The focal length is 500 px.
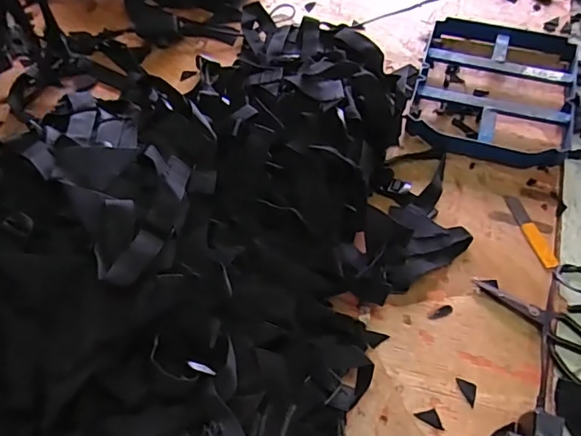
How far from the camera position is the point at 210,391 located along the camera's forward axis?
446mm

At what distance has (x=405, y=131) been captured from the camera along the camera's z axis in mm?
727

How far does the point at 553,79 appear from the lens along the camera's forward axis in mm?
723

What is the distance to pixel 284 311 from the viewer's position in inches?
19.37

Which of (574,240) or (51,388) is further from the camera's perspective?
(574,240)

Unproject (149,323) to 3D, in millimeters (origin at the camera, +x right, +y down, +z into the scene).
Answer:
(-139, 104, 493)

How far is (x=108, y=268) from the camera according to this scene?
0.473 m

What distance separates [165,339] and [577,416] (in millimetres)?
424

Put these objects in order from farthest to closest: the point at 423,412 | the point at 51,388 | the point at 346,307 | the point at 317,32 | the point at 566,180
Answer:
the point at 317,32, the point at 566,180, the point at 346,307, the point at 423,412, the point at 51,388

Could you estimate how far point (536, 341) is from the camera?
55.8 centimetres

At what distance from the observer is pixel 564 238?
620 mm

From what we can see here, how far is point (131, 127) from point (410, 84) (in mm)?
427

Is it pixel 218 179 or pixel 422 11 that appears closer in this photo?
pixel 218 179

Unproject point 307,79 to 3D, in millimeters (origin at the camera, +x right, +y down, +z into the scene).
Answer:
(19, -162, 583)

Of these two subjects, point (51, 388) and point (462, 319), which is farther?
point (462, 319)

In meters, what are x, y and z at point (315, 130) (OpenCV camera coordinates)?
(0.027, -0.095, 0.541)

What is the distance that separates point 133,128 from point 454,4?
0.614 metres

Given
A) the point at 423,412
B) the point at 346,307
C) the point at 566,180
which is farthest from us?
the point at 566,180

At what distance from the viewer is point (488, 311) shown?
58.3 centimetres

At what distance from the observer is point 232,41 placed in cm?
85.2

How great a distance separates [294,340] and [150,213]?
7.58 inches

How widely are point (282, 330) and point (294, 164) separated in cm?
17.4

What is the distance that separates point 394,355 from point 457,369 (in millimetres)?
70
